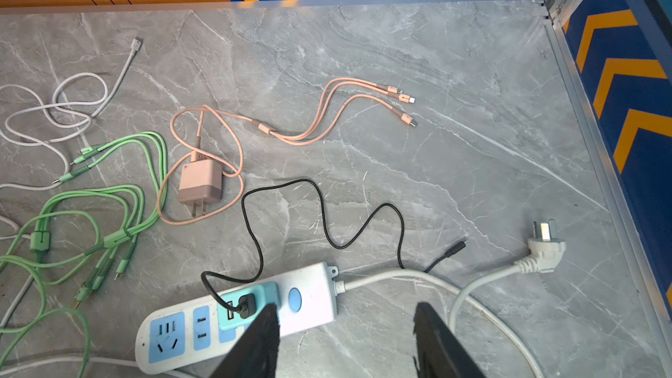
L/R offset to the round white plug at (546, 249) from the tips? A rough figure will do.
Answer: right: 20 centimeters
Am I to the right of the white power strip at (313, 301), meaning I should slide left? Yes or no?
Answer: yes
fingers to the pink plug at (200, 181) how far
A rough figure will do.
Answer: 27 centimeters
